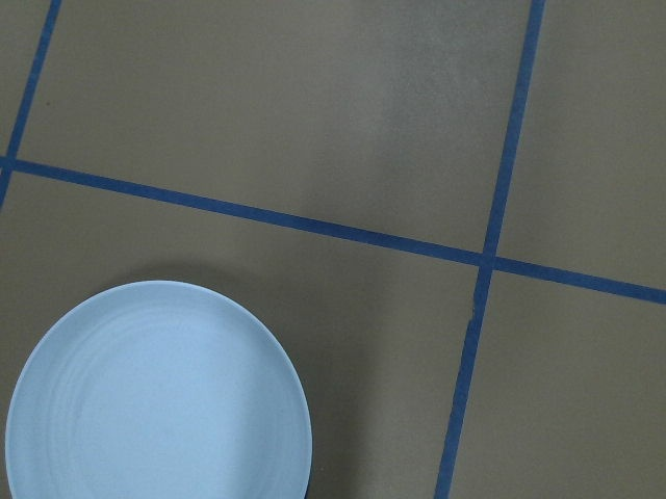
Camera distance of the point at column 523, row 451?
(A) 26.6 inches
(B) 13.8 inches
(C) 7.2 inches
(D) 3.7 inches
(B)

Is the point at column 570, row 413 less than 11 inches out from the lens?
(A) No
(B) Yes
(A)

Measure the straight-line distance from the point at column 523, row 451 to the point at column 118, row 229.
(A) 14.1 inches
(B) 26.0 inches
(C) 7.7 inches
(A)

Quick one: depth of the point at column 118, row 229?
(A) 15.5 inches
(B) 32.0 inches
(A)

